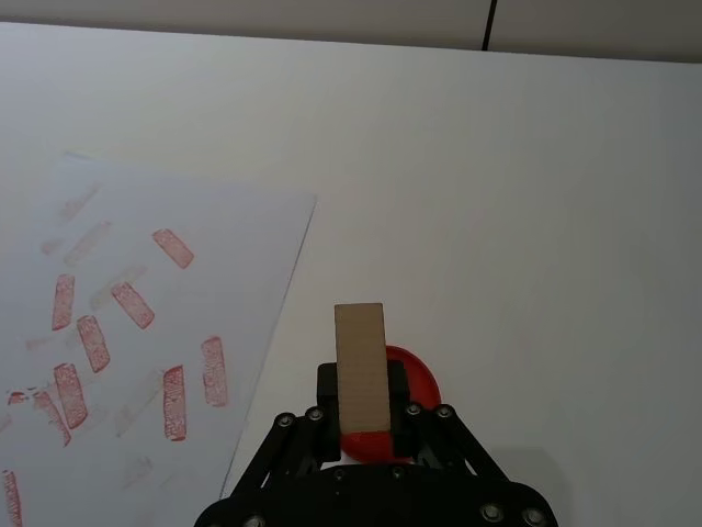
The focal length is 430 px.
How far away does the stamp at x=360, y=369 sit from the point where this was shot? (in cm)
Roughly 15.7 cm from the viewpoint.
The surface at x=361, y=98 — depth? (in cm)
Close to 35.0 cm.
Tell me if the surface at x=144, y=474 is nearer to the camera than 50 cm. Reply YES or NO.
YES.
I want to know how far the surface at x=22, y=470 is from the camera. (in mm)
It's about 238 mm away.
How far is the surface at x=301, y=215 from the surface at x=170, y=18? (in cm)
Estimated: 25.9 cm.
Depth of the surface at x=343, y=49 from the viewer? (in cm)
Looks like 37.7 cm.
